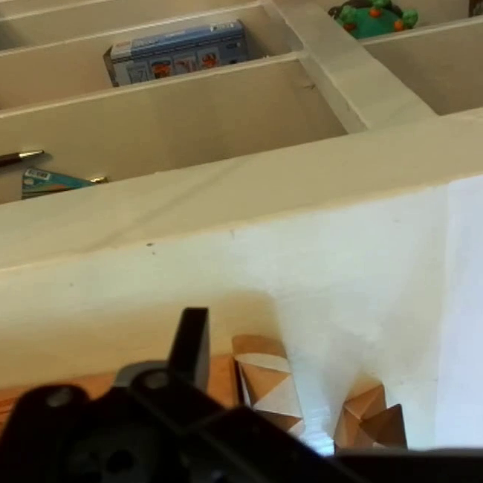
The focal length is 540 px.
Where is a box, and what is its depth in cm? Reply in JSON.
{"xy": [195, 49], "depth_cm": 75.4}
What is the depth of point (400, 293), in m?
0.260
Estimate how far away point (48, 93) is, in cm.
82.6
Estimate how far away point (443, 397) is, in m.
0.314
